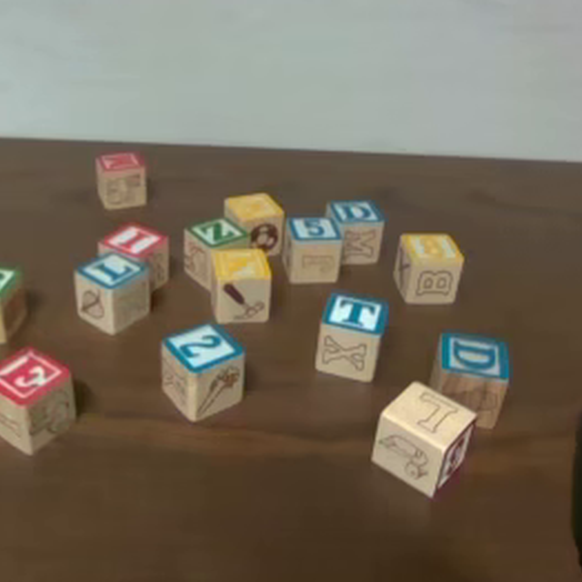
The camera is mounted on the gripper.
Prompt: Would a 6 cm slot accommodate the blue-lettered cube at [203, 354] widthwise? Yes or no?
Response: Yes.

